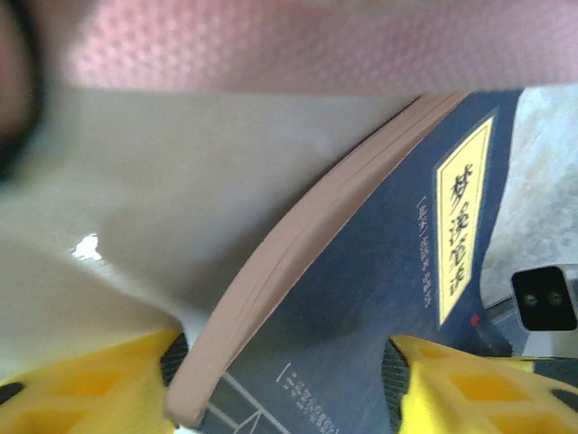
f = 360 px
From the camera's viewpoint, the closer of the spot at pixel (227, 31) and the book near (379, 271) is the spot at pixel (227, 31).
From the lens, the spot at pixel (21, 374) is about 72 mm away.
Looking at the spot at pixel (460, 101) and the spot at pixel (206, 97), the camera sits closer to the spot at pixel (206, 97).
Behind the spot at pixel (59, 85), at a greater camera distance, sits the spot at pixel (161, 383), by 25 mm.
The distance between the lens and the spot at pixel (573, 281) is 220 mm.
